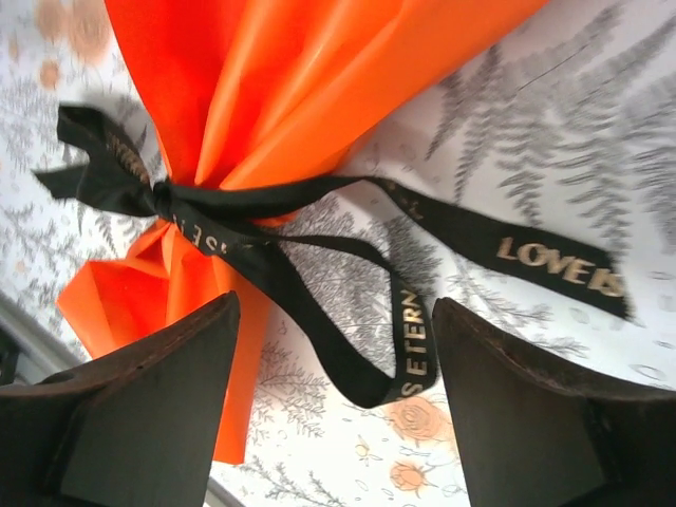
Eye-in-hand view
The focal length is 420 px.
distance from camera to the spot at column 143, row 329 (cm) ... 21.6
3D distance between the spot at column 45, row 160 and the spot at column 625, row 53 (cm) ... 38.5
closer: the spot at column 45, row 160 or the spot at column 523, row 95 ... spot at column 523, row 95
the spot at column 639, row 353 to the spot at column 170, row 387 dist (cm) ... 19.3
